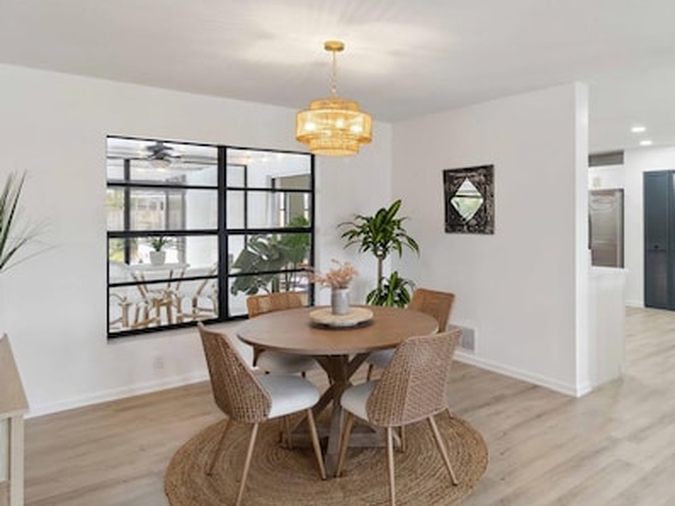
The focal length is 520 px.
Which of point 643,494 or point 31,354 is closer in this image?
point 643,494

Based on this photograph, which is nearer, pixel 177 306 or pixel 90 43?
pixel 90 43

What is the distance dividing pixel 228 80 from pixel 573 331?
339cm

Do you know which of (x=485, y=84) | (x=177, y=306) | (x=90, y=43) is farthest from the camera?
(x=177, y=306)

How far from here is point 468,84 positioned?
402 cm

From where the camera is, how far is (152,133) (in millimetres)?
4489

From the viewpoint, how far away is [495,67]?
11.6ft

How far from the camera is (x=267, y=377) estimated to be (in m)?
3.07

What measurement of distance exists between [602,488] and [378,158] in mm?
4046

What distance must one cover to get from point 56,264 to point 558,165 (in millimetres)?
3963

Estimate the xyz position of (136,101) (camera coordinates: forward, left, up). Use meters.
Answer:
(4.40, 1.59, 1.24)

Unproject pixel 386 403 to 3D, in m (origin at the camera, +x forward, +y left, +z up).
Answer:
(2.60, -0.26, -0.75)

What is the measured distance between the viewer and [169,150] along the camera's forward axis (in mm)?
4623

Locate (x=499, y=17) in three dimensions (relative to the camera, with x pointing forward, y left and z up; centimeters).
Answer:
(264, -88, 127)

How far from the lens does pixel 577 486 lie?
8.66 ft

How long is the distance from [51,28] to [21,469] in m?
2.44

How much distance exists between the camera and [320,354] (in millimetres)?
2680

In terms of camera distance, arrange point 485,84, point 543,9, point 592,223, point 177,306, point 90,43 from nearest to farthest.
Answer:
point 543,9, point 90,43, point 485,84, point 177,306, point 592,223

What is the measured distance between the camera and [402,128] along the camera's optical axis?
571 centimetres

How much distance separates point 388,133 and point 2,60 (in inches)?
138

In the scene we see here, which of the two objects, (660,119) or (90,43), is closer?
(90,43)

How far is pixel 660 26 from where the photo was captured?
264cm

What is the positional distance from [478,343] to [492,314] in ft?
1.10
